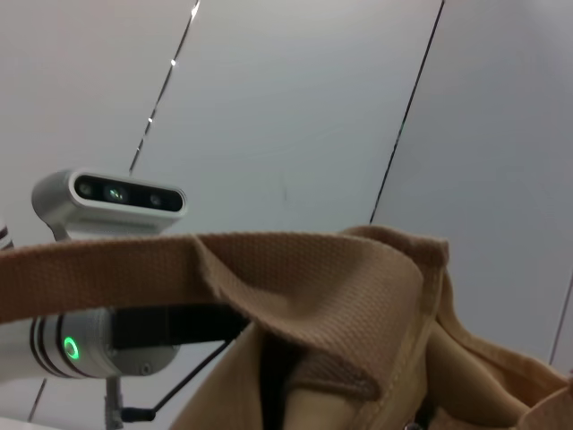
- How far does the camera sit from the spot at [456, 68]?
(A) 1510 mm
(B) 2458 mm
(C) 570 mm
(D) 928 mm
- D
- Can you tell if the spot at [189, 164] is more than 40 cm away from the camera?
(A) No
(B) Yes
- B
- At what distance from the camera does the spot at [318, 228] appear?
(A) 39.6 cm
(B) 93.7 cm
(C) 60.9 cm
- B
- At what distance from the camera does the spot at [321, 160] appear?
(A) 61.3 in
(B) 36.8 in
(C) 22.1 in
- B
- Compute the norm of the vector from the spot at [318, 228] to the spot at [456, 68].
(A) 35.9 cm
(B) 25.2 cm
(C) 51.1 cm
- A
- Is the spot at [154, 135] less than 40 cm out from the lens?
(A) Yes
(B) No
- B
